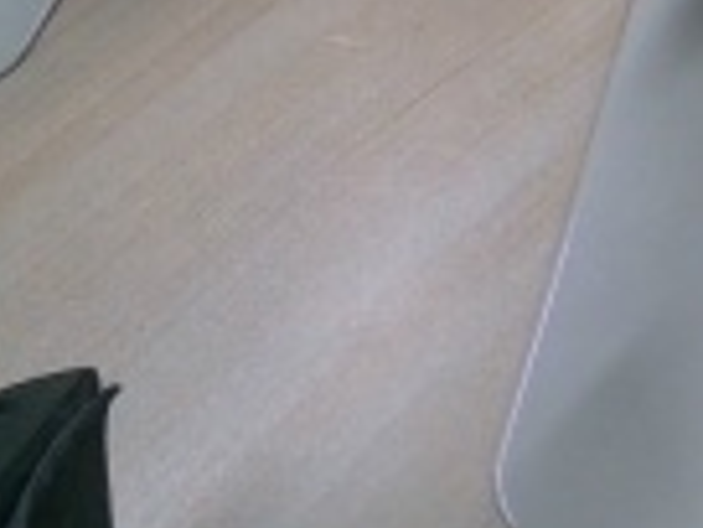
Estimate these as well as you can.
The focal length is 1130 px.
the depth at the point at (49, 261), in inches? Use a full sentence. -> The distance from the camera to the point at (49, 261) is 5.5 inches.
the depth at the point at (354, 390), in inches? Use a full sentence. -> The distance from the camera to the point at (354, 390) is 5.3 inches.
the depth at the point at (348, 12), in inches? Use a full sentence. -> The distance from the camera to the point at (348, 12) is 6.3 inches.
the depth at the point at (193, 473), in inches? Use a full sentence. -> The distance from the camera to the point at (193, 473) is 5.0 inches.
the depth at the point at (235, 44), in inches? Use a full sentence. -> The distance from the camera to the point at (235, 44) is 6.2 inches.
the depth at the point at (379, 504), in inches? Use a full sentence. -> The distance from the camera to the point at (379, 504) is 5.0 inches.
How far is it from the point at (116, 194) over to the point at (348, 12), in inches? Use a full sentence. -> The actual distance between the point at (116, 194) and the point at (348, 12) is close to 1.7 inches.
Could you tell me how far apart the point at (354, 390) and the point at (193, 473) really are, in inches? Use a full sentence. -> The Euclidean distance from the point at (354, 390) to the point at (193, 473) measures 0.8 inches.
